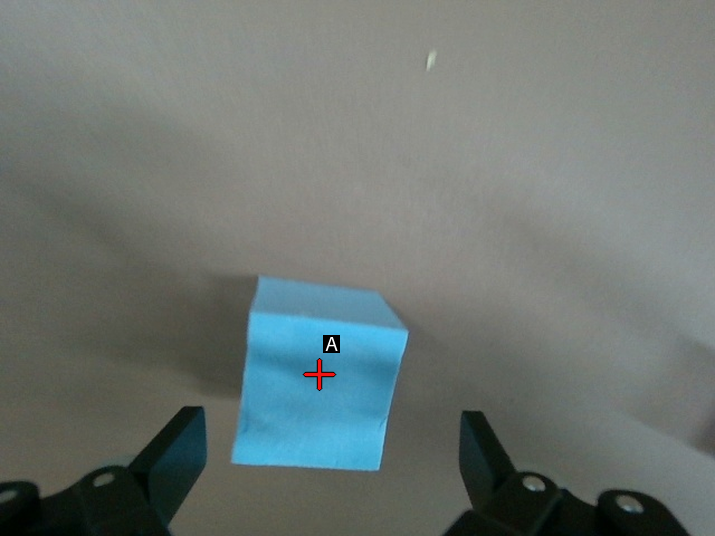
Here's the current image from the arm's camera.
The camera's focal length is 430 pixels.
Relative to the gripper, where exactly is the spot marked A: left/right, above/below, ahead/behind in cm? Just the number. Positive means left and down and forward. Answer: +0.5, -2.7, -0.7
